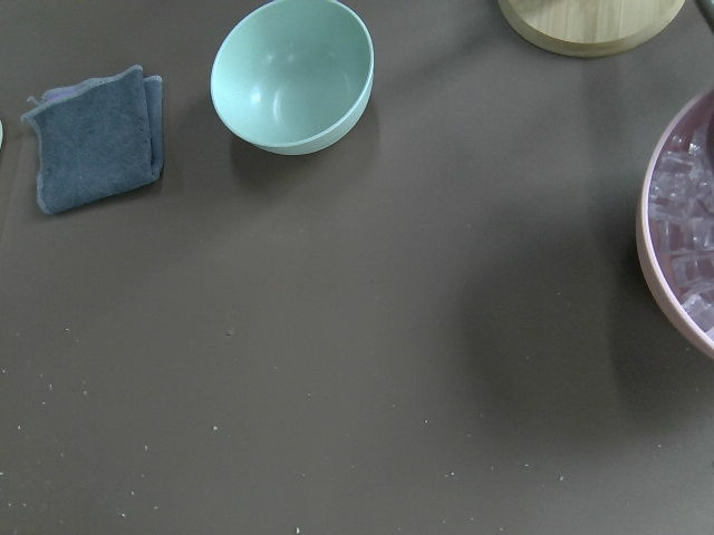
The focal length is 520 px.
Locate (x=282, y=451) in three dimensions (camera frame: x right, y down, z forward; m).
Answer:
(-0.058, 0.143, 0.396)

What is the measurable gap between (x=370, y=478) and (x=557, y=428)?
13.7 centimetres

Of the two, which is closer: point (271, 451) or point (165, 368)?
point (271, 451)

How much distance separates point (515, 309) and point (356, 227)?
0.461 feet

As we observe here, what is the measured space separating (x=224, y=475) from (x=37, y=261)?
10.74 inches

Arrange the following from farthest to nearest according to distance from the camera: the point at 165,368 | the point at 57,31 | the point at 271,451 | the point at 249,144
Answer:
the point at 57,31 > the point at 249,144 > the point at 165,368 > the point at 271,451

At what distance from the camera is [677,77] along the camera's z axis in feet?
1.29

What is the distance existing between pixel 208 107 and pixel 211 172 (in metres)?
0.07

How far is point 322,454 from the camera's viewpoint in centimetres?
38.9

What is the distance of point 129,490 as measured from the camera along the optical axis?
0.41 m

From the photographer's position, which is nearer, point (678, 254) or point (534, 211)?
point (678, 254)

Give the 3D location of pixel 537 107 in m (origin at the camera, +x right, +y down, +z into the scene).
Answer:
(0.143, -0.127, 0.414)

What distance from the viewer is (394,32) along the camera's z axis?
0.46m

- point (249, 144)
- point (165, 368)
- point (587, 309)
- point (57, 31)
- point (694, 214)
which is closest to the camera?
point (694, 214)

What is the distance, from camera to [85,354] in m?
0.45

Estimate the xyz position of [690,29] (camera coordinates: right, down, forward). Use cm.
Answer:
(26.0, -18.5, 40.1)

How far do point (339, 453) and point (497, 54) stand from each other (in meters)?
0.35

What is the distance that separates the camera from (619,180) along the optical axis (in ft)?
1.27

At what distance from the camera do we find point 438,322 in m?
0.39

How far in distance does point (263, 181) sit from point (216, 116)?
0.276ft

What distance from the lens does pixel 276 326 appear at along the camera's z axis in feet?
1.38

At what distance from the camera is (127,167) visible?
476mm

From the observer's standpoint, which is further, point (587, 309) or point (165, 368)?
point (165, 368)
